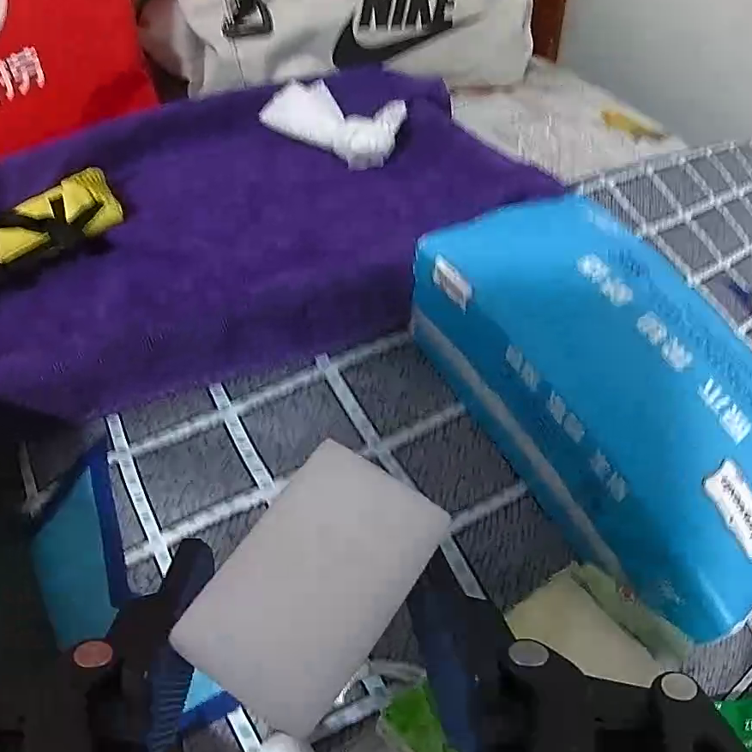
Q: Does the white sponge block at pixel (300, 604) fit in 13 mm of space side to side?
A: no
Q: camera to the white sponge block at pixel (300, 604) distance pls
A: 87 mm
